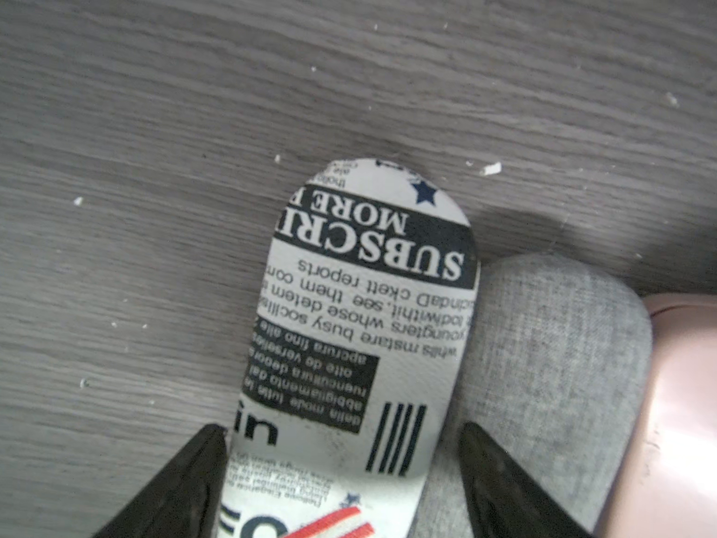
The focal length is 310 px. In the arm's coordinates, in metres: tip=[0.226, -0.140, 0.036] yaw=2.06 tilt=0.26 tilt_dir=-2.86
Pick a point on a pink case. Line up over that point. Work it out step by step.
Pink case: at (690, 501)
Spot straight below the gripper: (334, 444)
Gap right in the picture ~ 0.109 m
Gap up in the picture ~ -0.016 m
Picture right, in the arm's axes = (cos(yaw), sin(yaw)) = (cos(2.06), sin(2.06)) = (-0.470, 0.883)
Picture up, in the arm's axes = (-sin(yaw), cos(yaw)) = (-0.883, -0.470)
Move = gap right * picture right + gap up * picture up = 0.109 * (-0.470, 0.883) + (-0.016) * (-0.883, -0.470) = (-0.037, 0.104) m
Target = tip + move = (0.226, -0.140) + (-0.037, 0.104) = (0.189, -0.036) m
Distance to move = sqrt((-0.037)**2 + 0.104**2) = 0.110 m
Lined up before moving (within 0.02 m)? 0.110 >= 0.02, so no
